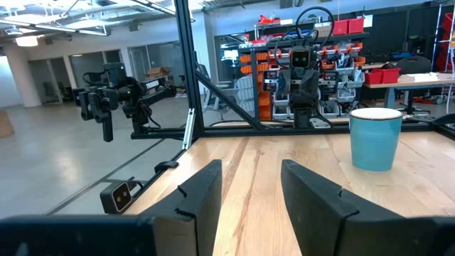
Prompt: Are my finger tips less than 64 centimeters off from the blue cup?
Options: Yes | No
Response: Yes

